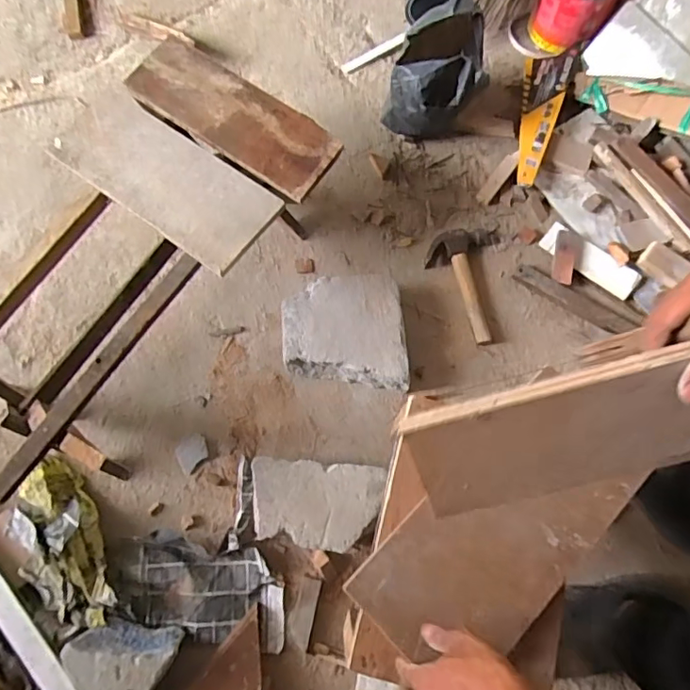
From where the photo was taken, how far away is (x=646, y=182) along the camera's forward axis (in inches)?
39.16

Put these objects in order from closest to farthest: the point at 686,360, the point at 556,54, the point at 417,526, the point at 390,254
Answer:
the point at 686,360 < the point at 417,526 < the point at 390,254 < the point at 556,54

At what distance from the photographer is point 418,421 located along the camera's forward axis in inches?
16.59

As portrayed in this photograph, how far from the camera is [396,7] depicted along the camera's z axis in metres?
1.129

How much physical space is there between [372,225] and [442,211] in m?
0.137

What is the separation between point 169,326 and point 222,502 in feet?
1.043

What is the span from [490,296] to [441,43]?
44.1 centimetres

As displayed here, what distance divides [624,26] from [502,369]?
71.4cm

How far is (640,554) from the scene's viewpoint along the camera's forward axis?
837 mm

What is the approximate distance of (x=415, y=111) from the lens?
3.120 ft

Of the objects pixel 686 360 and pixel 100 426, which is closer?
pixel 686 360

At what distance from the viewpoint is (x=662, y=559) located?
0.835 metres

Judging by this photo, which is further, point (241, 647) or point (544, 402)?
point (241, 647)

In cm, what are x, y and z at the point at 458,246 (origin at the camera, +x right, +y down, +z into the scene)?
(20.5, -17.8, 95.6)

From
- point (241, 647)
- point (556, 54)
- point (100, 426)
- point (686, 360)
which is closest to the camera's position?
point (686, 360)

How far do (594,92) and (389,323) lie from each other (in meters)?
0.643

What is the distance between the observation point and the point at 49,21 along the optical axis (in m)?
1.159

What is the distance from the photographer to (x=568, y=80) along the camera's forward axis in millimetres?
1047

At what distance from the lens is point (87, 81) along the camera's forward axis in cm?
107.0

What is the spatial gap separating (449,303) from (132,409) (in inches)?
22.48

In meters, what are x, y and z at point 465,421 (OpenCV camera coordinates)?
(0.094, 0.060, 0.415)

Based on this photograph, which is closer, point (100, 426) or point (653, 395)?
point (653, 395)

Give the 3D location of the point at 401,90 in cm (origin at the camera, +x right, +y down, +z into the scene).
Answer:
(9.9, -45.1, 93.5)
